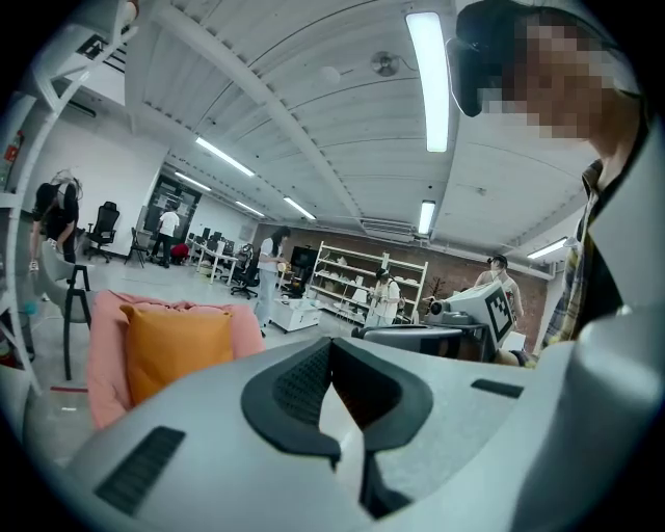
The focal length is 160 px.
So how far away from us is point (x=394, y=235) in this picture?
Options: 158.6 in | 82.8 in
158.6 in
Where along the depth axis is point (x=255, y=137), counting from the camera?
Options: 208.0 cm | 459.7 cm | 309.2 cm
208.0 cm
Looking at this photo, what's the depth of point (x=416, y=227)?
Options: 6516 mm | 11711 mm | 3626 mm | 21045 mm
3626 mm
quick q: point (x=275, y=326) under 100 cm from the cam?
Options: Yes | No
No
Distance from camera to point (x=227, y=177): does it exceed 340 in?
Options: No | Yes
No
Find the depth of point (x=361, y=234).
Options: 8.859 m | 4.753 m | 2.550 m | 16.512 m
4.753 m
